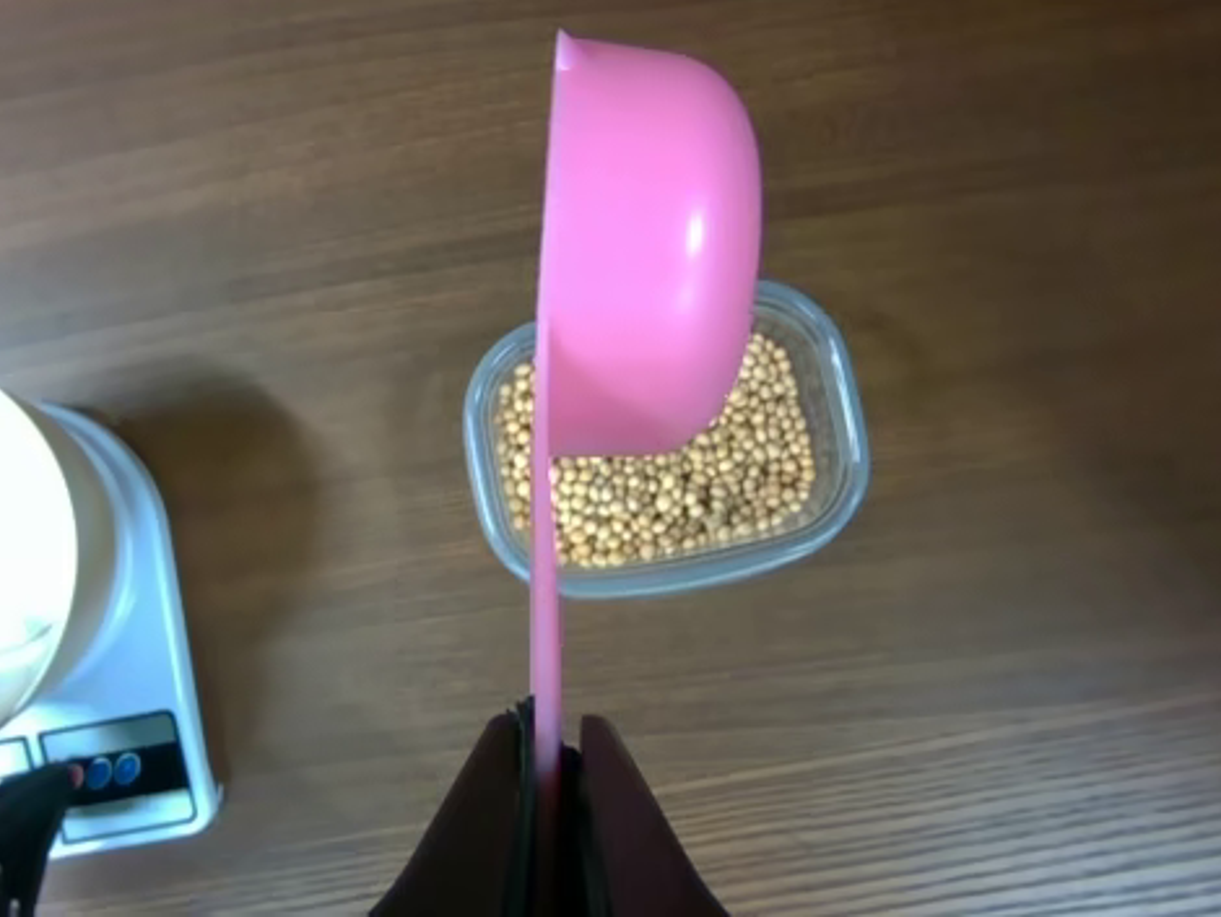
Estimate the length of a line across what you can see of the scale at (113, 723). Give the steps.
Actual size ≈ 17.6 cm
Opposite edges: (54, 857), (160, 503)
Apparent size = √((160 − 54)² + (857 − 503)²) = 370 px
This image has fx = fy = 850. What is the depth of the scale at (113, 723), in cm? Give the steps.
Distance = focal length × actual size ÷ apparent size = 850 × 17.6 ÷ 370 = 40.4 cm
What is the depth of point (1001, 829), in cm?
39.5
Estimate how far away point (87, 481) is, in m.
0.348
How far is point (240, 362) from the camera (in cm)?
43.0
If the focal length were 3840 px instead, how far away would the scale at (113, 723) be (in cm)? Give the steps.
Distance = focal length × actual size ÷ apparent size = 3840 × 17.6 ÷ 370 = 182.7 cm
